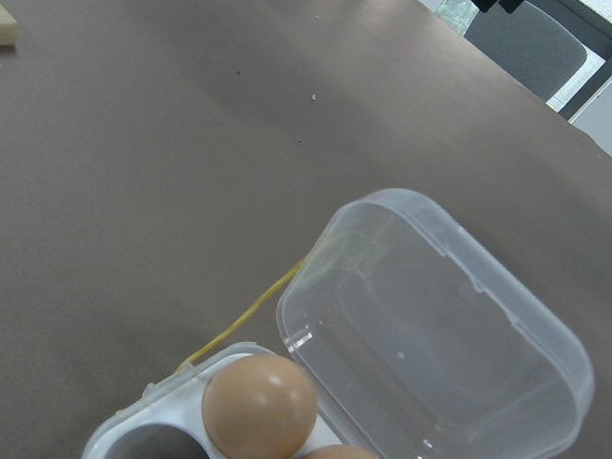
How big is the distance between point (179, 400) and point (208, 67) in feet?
1.13

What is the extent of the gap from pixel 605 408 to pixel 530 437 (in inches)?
10.78

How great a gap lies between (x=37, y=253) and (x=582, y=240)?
0.59 metres

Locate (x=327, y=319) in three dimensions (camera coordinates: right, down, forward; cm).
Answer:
(1.0, 4.0, 24.1)

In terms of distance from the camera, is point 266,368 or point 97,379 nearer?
point 266,368

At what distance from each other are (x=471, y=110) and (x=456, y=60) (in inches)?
8.52

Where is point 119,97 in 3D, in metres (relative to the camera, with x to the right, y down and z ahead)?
(-0.131, -0.093, 0.377)

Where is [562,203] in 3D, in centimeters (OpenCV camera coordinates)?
(32.6, -3.3, 69.5)

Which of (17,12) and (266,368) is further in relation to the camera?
(17,12)

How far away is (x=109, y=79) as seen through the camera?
38.7 centimetres

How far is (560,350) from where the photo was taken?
173 millimetres

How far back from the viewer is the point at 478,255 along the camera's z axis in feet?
0.59

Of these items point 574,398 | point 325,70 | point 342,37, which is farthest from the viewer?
point 342,37

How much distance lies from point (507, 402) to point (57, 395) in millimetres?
174

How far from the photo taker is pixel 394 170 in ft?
1.70

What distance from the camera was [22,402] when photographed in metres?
0.21

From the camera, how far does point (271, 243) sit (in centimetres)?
35.0

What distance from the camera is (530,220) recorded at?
600mm

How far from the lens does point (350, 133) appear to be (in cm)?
52.7

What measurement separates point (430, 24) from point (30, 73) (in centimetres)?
88.5

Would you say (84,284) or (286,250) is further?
(286,250)

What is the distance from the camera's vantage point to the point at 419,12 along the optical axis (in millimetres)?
1086

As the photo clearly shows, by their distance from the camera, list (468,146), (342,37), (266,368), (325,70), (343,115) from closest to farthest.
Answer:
(266,368) < (343,115) < (325,70) < (468,146) < (342,37)
